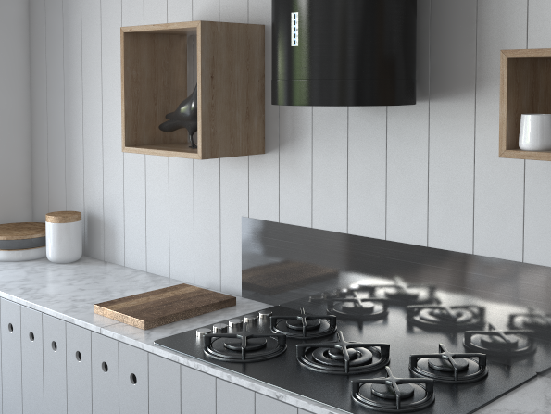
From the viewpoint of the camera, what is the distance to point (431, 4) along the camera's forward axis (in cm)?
234

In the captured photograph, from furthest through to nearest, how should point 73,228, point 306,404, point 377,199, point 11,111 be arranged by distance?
point 11,111 → point 73,228 → point 377,199 → point 306,404

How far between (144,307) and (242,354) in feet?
1.94

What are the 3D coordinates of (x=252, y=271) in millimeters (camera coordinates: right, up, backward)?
(-82, -231, -2990)

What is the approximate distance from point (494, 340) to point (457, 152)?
21.1 inches

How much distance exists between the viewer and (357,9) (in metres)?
2.10

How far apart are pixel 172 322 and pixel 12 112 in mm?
1710

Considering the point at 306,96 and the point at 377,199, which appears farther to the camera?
the point at 377,199

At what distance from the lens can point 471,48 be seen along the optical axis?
7.43ft

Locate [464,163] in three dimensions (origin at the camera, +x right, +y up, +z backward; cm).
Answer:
(54, 12, -233)

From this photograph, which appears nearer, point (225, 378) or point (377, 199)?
point (225, 378)

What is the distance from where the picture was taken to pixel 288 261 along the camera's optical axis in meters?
2.86

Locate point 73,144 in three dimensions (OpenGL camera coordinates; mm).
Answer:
(-923, 285, -3734)

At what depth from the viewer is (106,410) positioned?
2708mm

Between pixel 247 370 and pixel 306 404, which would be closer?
pixel 306 404

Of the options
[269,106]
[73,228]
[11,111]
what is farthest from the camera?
[11,111]

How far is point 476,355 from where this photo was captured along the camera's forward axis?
227 cm

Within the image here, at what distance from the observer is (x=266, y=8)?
280cm

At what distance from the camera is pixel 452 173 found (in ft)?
7.74

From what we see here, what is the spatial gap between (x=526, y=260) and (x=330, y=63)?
0.76 m

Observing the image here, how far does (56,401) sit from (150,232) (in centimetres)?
78

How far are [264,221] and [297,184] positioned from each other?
215mm

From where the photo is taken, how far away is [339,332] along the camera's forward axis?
246cm
